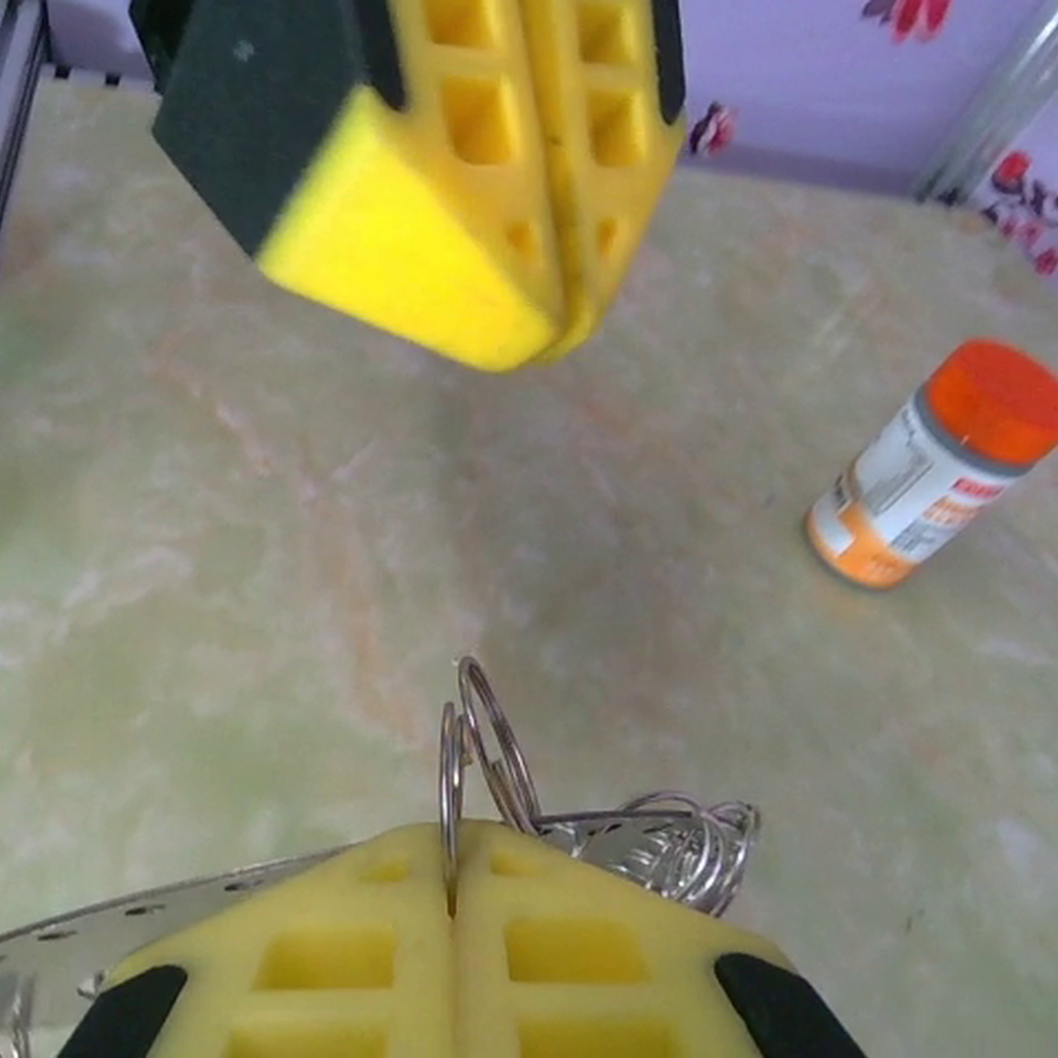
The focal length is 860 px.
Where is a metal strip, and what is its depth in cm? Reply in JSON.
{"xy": [944, 177], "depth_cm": 74.0}
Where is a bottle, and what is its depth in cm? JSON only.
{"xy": [992, 408], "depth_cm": 31.6}
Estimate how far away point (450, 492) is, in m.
0.372
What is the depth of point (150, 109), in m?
0.502
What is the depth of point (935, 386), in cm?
33.5
